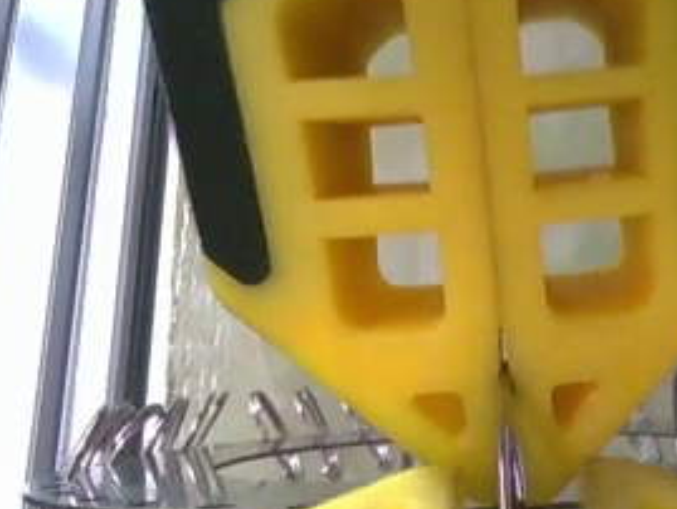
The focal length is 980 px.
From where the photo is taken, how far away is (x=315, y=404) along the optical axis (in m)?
0.262

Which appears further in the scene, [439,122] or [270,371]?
[270,371]

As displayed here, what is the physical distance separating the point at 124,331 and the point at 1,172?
0.061 metres

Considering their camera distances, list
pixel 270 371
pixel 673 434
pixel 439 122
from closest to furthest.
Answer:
pixel 439 122 → pixel 673 434 → pixel 270 371

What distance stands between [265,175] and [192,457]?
0.188 meters

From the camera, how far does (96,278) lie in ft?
0.943

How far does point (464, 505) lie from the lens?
0.293 ft

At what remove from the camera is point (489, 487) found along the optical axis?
9.8 cm

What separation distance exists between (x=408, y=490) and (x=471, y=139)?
31 millimetres

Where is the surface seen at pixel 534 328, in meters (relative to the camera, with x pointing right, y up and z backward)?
(0.018, -0.007, -0.089)

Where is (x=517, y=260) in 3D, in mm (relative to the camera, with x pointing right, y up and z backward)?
(16, -1, -86)

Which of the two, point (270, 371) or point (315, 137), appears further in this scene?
point (270, 371)

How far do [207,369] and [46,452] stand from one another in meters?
0.045

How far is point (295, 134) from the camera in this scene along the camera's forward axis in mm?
83

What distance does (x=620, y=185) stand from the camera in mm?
82

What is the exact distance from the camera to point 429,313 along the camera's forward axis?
0.091 metres

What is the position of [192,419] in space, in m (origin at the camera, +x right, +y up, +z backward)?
(-0.037, -0.042, -0.272)

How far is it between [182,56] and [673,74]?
40 millimetres

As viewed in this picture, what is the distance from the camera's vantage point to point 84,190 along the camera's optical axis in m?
0.294

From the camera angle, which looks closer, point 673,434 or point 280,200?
point 280,200

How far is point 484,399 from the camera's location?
0.303 ft

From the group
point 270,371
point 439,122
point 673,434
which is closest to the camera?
point 439,122
